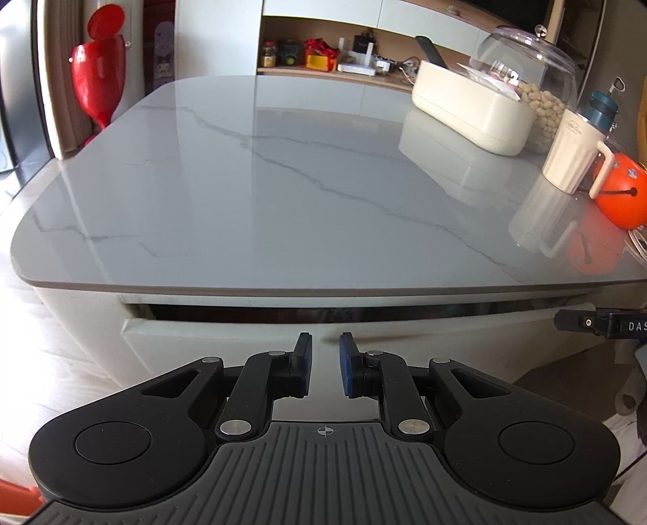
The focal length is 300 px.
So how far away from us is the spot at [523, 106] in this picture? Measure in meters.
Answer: It's roughly 0.379 meters from the lens.
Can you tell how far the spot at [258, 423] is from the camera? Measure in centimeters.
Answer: 6.1 centimeters.
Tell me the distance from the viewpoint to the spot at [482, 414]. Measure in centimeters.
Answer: The depth is 6.0 centimeters.
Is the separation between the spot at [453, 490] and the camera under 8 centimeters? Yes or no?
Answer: Yes
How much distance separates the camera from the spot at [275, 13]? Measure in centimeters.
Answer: Close to 108.5 centimeters.
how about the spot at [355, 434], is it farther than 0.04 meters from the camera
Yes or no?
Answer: Yes
